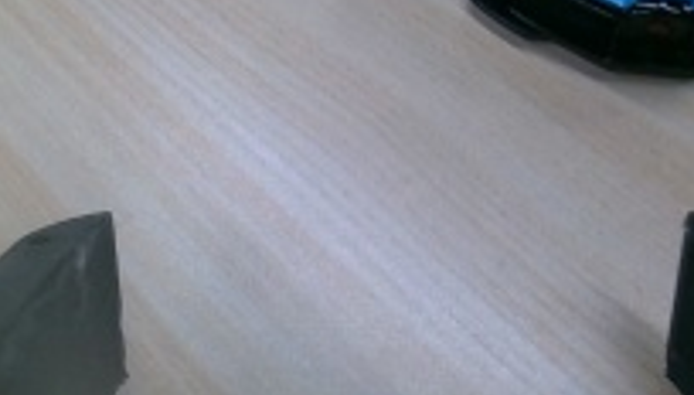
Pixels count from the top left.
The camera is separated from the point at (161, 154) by 14 cm.
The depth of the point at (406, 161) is 13 cm.
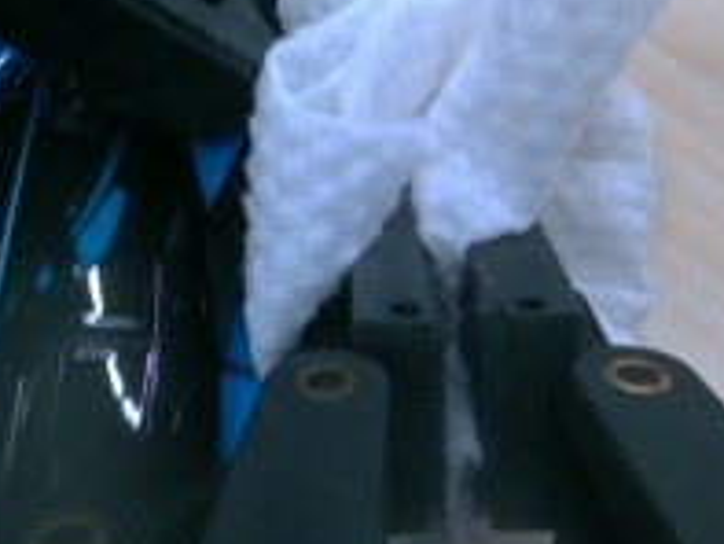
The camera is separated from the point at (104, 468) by 8 cm.
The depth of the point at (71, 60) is 9 cm.
